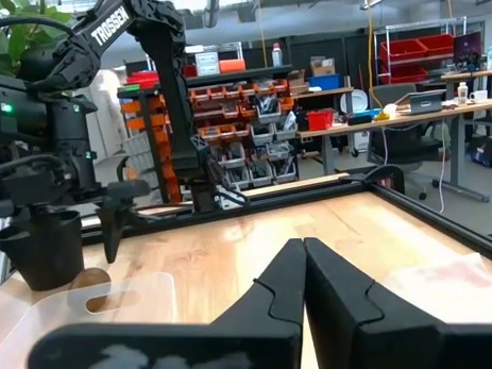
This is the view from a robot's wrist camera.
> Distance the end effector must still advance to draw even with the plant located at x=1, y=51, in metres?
0.312 m
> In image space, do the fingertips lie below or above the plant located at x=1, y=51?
below
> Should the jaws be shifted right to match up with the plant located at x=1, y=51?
no
